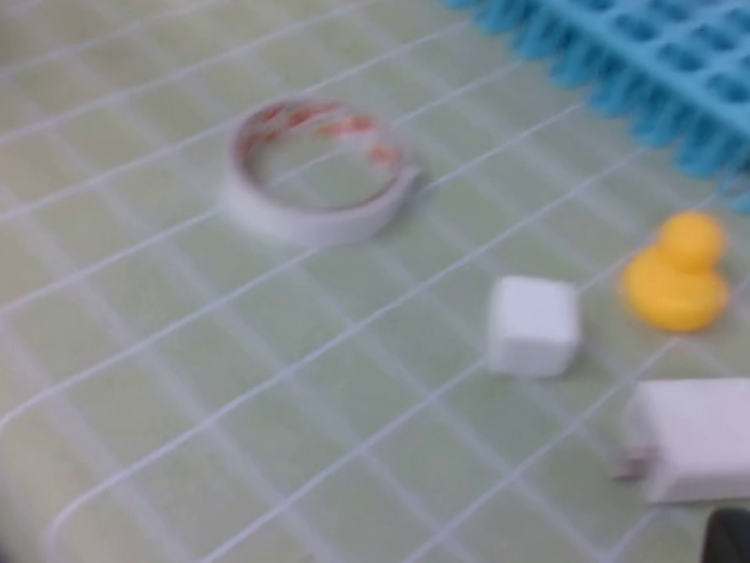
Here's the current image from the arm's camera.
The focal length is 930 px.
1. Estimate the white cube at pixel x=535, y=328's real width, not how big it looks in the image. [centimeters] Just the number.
4
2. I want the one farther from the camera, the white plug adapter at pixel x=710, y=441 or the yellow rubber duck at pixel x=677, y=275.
yellow rubber duck
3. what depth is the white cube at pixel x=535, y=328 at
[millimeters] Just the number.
406
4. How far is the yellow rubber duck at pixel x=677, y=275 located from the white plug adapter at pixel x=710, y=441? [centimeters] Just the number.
10
